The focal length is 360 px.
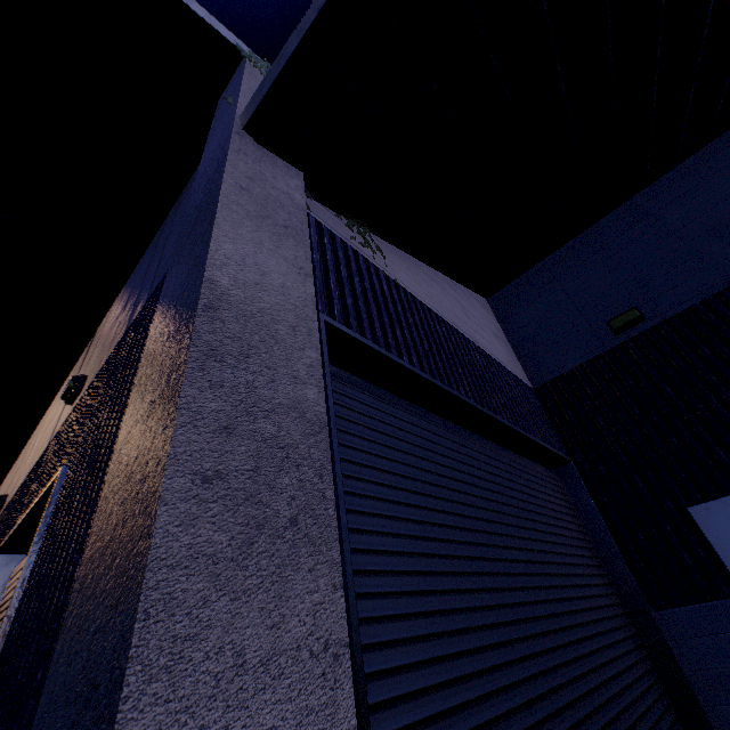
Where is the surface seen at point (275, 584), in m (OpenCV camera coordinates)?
(-0.29, 0.70, 1.17)

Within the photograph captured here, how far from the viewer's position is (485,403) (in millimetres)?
4320

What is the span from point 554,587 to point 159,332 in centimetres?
400

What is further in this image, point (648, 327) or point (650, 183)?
point (650, 183)

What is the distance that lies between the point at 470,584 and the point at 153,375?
7.96 ft

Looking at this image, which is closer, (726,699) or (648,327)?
(726,699)

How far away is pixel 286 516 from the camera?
4.38ft

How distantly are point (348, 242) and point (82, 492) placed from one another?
126 inches

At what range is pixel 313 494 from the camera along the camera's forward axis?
148 centimetres

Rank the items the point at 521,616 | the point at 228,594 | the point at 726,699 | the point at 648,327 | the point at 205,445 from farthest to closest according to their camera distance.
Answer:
the point at 648,327 → the point at 726,699 → the point at 521,616 → the point at 205,445 → the point at 228,594

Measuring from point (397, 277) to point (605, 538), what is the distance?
4495mm

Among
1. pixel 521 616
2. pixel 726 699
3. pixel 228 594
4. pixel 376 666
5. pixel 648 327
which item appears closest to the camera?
pixel 228 594

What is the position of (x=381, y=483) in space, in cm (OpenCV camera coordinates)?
(11, 79, 244)

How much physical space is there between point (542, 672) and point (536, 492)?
7.16 feet

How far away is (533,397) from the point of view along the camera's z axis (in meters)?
6.42

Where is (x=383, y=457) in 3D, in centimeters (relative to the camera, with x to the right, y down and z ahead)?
(13, 66, 261)

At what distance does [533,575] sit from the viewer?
10.8 ft

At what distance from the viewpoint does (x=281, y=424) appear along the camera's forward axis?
155 centimetres

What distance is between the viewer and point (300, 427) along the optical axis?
5.34 ft

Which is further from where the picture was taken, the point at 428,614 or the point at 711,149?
the point at 711,149

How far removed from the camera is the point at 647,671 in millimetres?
4020

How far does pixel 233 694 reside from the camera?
941mm

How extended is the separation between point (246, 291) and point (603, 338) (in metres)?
6.45
